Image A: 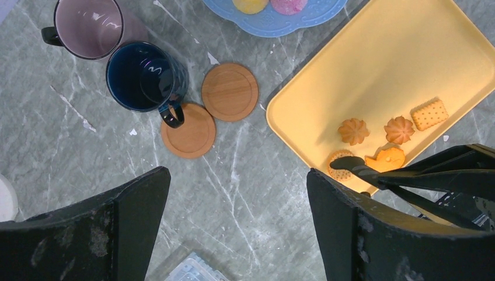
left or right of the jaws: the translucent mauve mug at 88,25 Left
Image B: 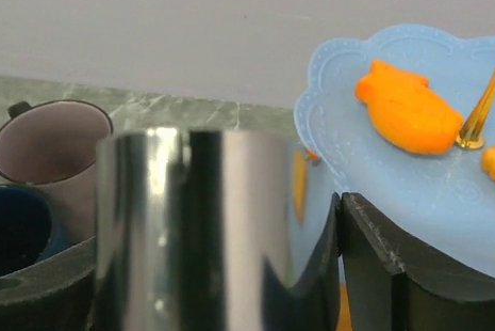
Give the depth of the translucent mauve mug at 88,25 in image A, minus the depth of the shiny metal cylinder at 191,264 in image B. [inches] 11.0 inches
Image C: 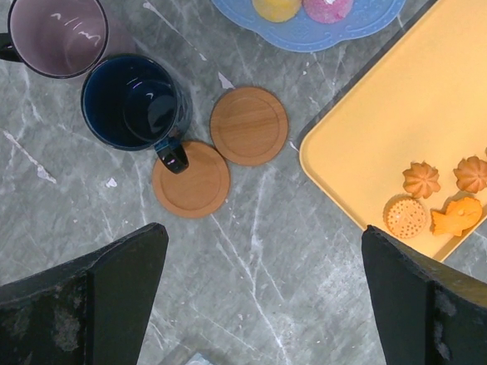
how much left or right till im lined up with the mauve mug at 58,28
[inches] 8.8 inches left
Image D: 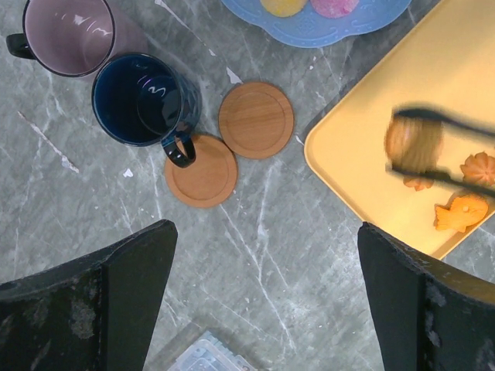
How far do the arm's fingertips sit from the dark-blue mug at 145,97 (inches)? About 12.4 inches
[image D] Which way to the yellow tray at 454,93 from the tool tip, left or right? Right
